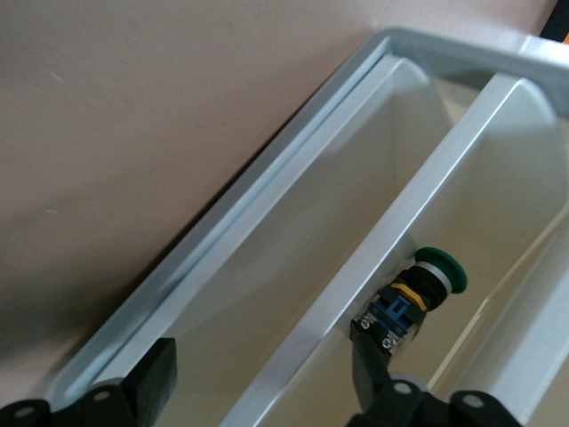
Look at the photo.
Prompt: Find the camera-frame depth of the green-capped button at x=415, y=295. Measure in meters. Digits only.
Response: 0.223

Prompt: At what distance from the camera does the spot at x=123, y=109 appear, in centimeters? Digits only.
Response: 13.0

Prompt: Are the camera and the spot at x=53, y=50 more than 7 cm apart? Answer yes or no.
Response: yes

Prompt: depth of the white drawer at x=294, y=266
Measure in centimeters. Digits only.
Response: 24.7

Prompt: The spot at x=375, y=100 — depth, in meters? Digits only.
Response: 0.210

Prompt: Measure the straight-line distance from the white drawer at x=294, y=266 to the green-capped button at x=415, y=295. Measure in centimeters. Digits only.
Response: 8.3

